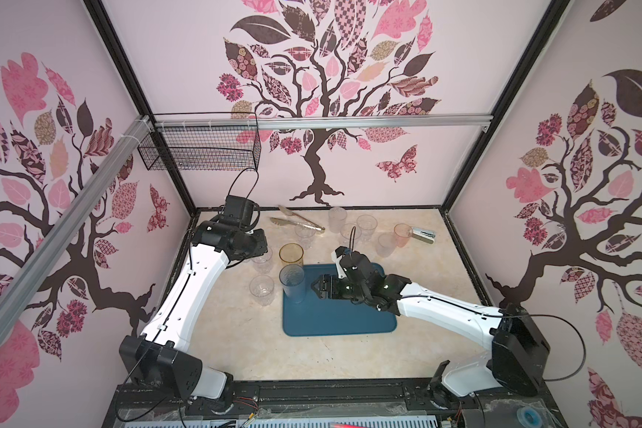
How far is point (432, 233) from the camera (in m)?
1.12
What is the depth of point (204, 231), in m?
0.52
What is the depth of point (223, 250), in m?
0.50
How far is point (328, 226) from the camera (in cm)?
114.4
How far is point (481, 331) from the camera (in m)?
0.45
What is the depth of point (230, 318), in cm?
91.1
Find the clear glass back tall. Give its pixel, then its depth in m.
(337, 216), 1.119 m
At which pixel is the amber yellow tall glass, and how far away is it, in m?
(290, 253), 0.919 m
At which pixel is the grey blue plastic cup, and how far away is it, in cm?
(292, 276), 91.0 cm
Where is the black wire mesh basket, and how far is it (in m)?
(231, 148), 0.811 m
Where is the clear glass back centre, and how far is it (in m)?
(306, 235), 1.120 m
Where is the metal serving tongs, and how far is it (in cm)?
(281, 222), 116.9 cm
